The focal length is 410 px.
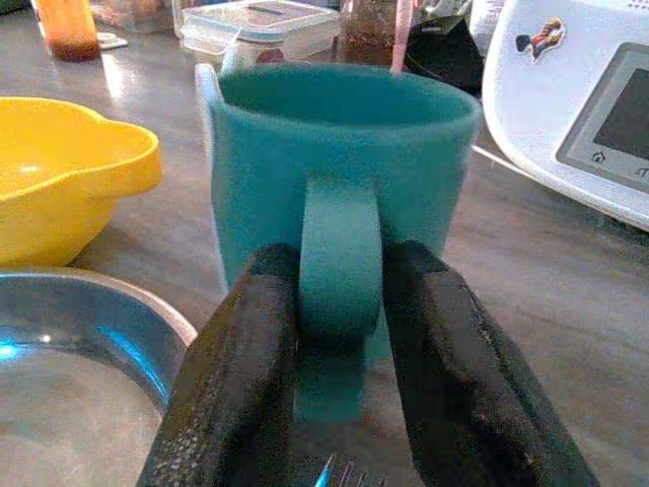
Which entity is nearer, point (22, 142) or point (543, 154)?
point (22, 142)

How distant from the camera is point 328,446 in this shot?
137 millimetres

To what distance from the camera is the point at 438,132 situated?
0.09 meters

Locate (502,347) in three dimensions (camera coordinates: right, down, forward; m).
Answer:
(0.027, 0.017, 0.062)

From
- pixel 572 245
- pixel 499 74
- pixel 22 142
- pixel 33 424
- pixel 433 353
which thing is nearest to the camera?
pixel 433 353

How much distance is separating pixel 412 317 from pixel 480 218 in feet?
0.68

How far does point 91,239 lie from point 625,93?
1.009ft

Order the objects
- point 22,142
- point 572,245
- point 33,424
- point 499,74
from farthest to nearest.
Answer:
point 499,74, point 572,245, point 22,142, point 33,424

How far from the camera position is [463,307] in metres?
0.07

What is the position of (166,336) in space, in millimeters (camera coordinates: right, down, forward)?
(-54, 34, 140)

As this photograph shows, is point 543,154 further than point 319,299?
Yes

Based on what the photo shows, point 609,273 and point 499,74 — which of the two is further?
point 499,74

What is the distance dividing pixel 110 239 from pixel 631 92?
0.31m

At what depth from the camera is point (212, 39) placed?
37.0 cm

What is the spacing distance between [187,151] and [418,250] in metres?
0.25

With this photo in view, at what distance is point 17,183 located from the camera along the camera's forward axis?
0.21 m

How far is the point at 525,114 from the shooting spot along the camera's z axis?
0.888ft

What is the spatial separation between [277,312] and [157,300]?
9.5 cm

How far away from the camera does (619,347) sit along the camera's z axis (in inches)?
7.26

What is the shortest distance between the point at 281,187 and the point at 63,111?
0.553ft

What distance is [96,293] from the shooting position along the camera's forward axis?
0.480 feet

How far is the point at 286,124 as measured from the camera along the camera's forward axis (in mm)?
89

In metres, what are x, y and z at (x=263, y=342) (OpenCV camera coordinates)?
(-0.009, 0.016, 0.062)
